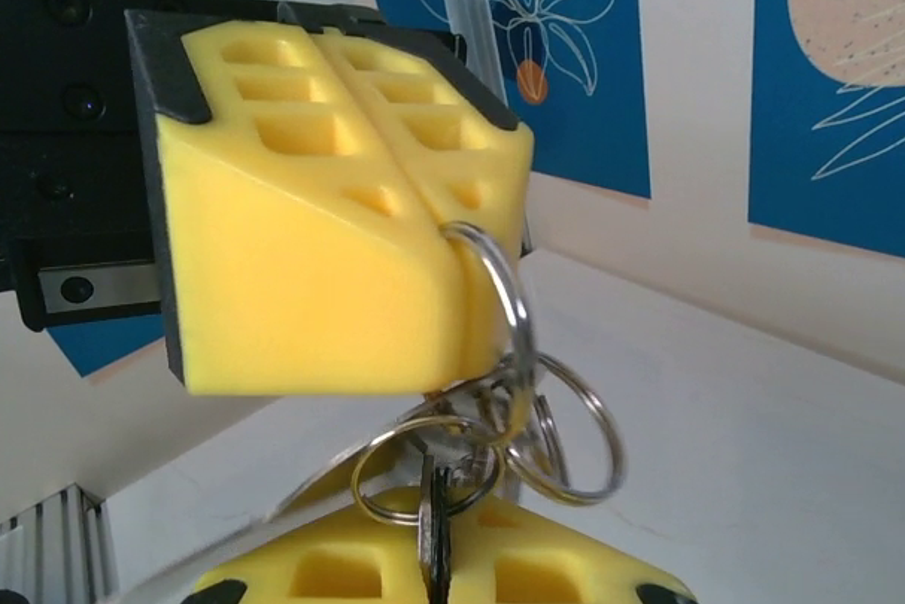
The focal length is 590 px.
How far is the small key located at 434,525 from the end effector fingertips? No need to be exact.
Estimated at 2 cm.

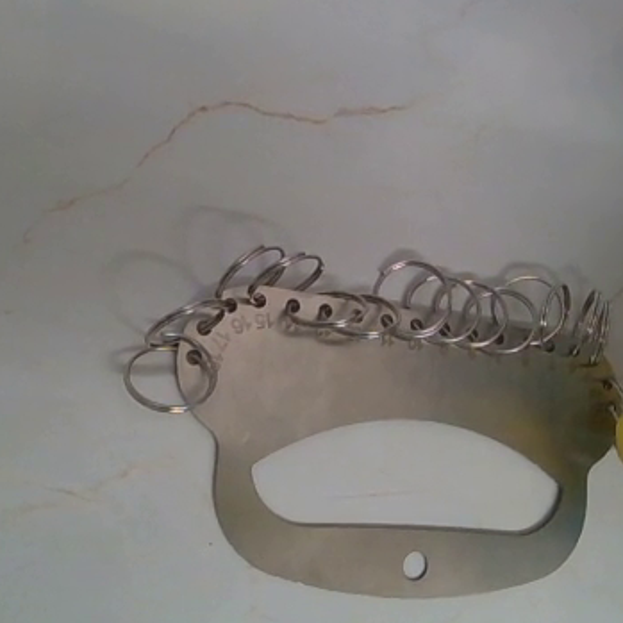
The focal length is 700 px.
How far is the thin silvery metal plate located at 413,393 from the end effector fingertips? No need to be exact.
Estimated at 12 cm.

